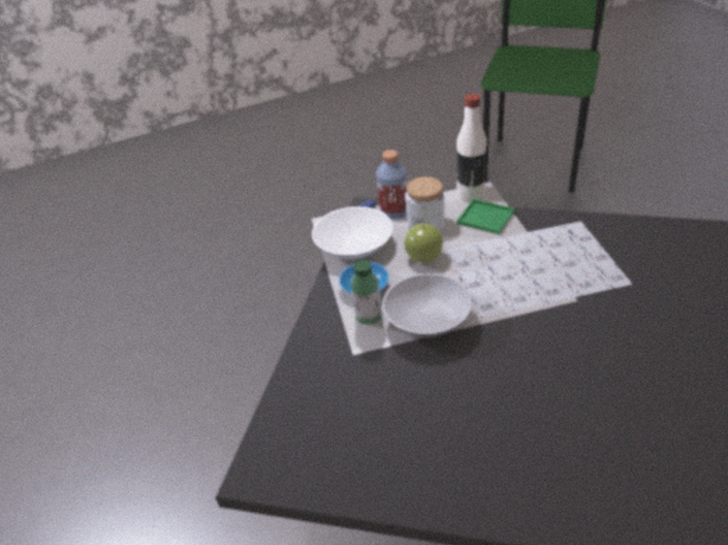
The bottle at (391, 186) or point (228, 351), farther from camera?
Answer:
Point (228, 351)
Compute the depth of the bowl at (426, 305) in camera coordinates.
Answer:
1.16 m
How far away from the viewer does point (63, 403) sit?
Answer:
2.07 m
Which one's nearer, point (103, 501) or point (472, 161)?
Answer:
Point (472, 161)
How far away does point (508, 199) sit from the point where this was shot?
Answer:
2.72 m
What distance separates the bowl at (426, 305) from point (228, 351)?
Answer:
1.19 m
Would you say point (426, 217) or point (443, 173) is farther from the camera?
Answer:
Point (443, 173)
